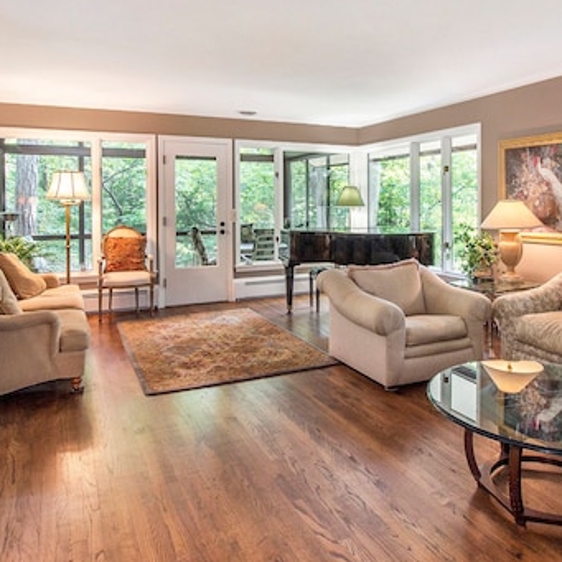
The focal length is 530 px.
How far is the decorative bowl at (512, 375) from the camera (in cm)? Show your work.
Edge pixels: (482, 367), (544, 369)
Actual size ≈ 32.3 cm
Size in the image = √((544 − 482)² + (369 − 367)²) = 62 px
Depth = focal length × actual size / size in the image = 530 × 32.3 / 62 = 276.1 cm
